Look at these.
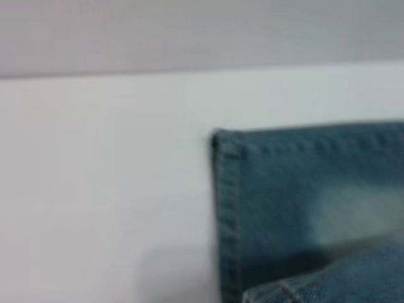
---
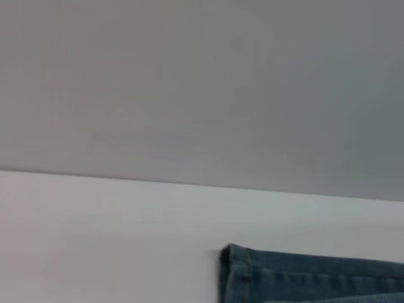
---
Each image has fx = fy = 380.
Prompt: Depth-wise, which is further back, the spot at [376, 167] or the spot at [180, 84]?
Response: spot at [376, 167]

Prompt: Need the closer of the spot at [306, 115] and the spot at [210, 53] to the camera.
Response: spot at [210, 53]

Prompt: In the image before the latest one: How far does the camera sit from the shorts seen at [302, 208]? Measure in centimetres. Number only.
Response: 34.8

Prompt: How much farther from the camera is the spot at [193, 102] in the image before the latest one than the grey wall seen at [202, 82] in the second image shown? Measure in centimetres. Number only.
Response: 9.8

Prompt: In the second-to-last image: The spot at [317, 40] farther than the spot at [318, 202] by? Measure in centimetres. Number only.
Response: 6.5

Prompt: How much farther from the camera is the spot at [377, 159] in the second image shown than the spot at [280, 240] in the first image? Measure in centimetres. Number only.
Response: 7.5

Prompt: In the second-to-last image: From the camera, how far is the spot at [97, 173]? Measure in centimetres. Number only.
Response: 35.7

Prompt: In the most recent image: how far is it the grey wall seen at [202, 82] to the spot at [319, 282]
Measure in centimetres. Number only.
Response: 20.5

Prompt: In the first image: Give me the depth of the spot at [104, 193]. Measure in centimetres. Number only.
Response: 34.2

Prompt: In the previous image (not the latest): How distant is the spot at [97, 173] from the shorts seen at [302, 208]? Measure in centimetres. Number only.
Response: 19.0

